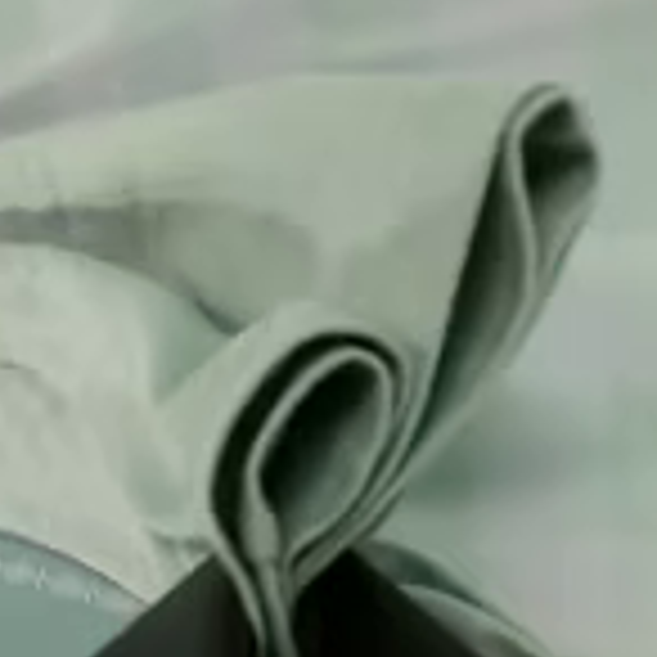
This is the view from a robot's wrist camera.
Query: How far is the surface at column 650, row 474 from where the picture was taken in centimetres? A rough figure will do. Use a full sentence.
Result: The distance from the camera to the surface at column 650, row 474 comes out to 26 centimetres.
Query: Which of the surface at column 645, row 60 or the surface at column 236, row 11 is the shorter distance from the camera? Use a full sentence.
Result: Between the surface at column 645, row 60 and the surface at column 236, row 11, the one more in the foreground is the surface at column 645, row 60.
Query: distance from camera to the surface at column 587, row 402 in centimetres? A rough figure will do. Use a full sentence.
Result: The image puts the surface at column 587, row 402 at a depth of 26 centimetres.
